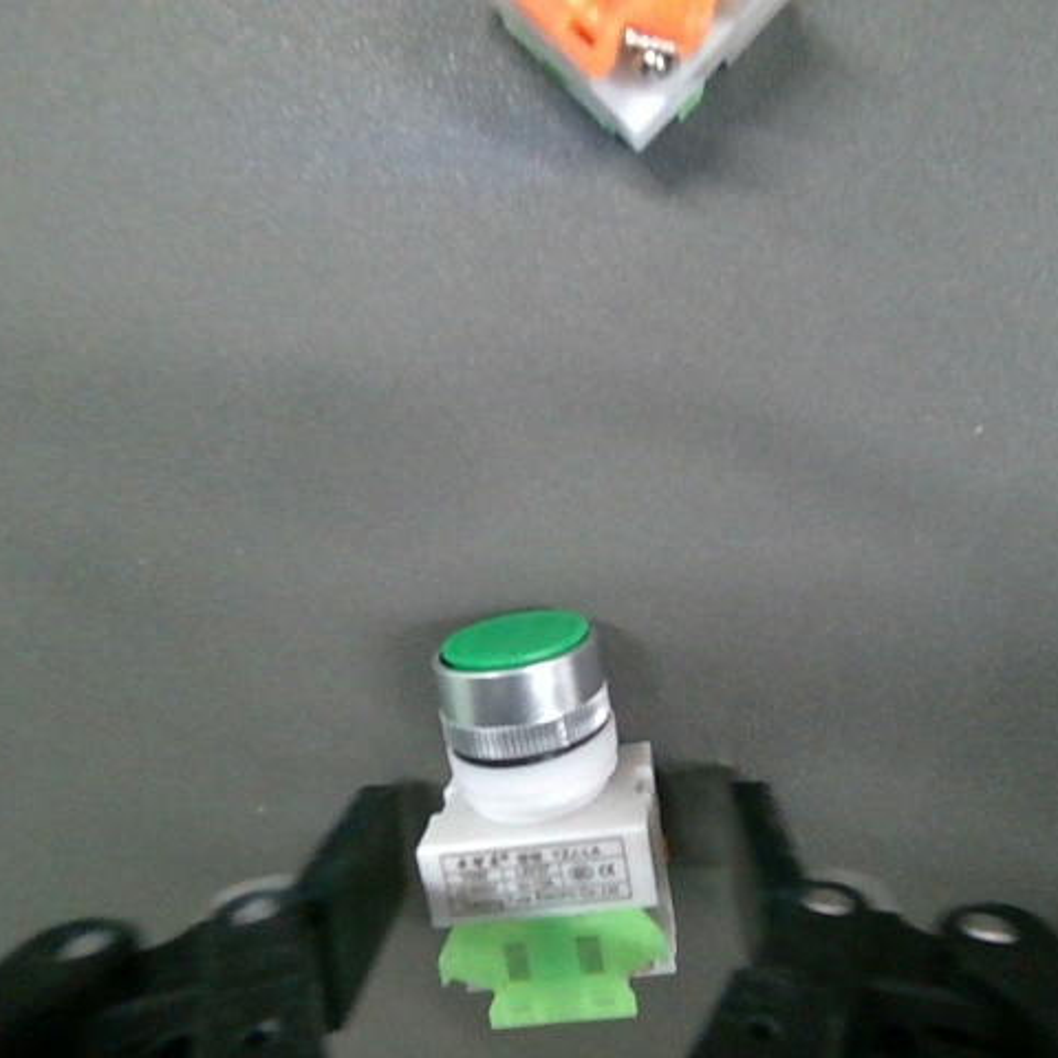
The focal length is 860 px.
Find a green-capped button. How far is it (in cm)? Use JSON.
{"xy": [514, 640], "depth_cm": 14.1}
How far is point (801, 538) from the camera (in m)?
0.150
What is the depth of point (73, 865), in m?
0.170
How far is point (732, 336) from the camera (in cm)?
14.3
